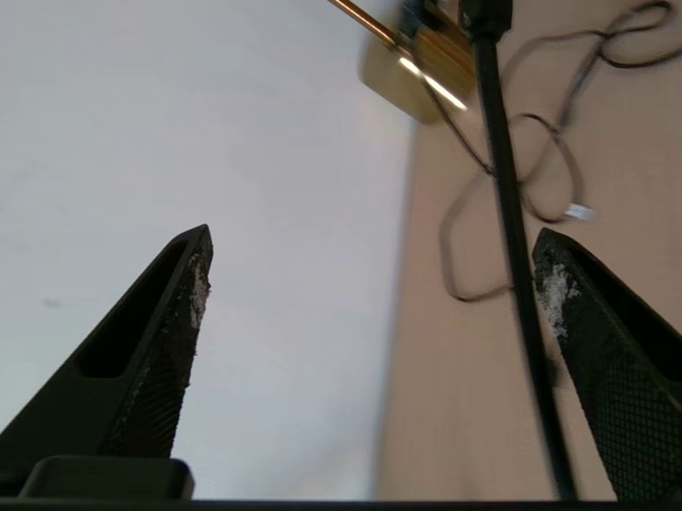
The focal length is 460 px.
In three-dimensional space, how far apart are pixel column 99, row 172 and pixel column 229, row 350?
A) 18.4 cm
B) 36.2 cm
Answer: A)
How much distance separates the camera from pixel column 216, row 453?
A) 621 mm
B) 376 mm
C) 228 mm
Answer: B)
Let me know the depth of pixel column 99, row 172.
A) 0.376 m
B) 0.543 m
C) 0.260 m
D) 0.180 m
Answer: A)
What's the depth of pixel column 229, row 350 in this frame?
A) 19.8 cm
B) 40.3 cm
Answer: B)
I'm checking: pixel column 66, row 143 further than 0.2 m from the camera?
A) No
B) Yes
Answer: B)
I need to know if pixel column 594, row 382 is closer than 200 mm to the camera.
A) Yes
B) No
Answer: A)
